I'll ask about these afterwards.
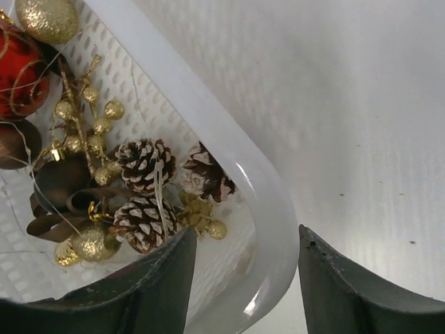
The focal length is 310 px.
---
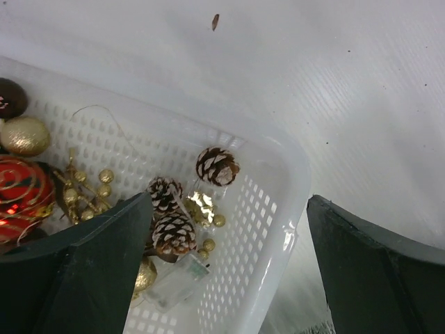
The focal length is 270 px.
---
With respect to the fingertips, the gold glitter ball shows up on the left side of the frame.
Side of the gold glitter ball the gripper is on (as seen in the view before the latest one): right
